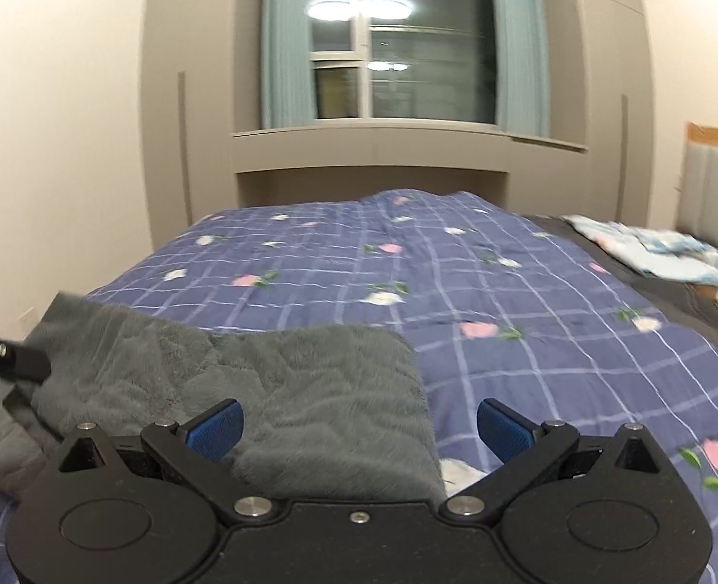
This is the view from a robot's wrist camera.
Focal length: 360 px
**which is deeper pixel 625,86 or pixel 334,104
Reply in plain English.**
pixel 334,104

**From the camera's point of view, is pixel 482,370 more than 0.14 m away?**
yes

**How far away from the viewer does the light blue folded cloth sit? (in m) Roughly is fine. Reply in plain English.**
Maybe 0.79 m.

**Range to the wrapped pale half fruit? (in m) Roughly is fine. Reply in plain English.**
I can't answer that: there isn't a wrapped pale half fruit in the photo.

